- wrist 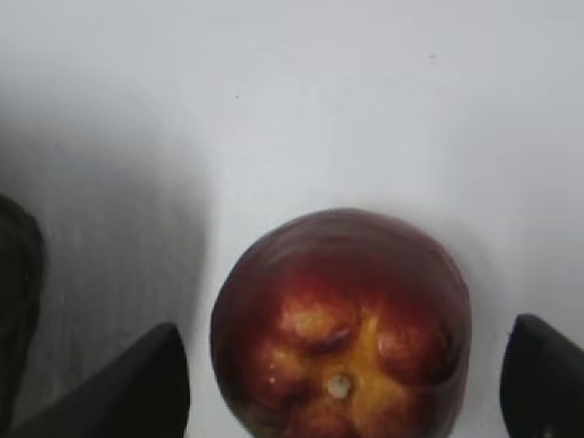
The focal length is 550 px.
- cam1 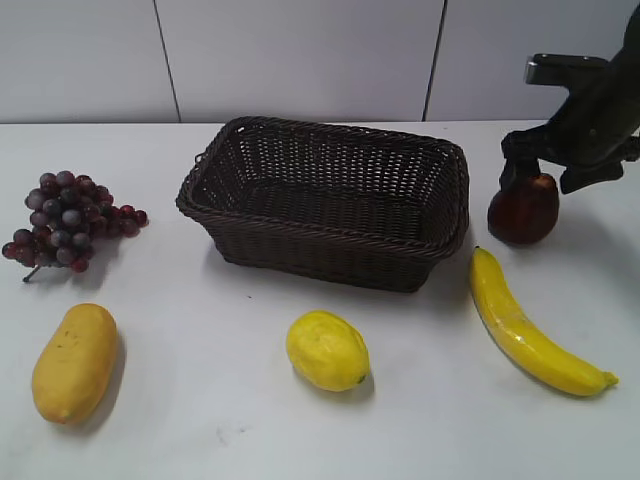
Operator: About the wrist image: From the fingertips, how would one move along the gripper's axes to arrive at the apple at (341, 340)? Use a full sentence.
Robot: Your fingertips get to the apple at (341, 340) if you move the hand 0.0 inches to the left, 0.5 inches up and 0.4 inches back.
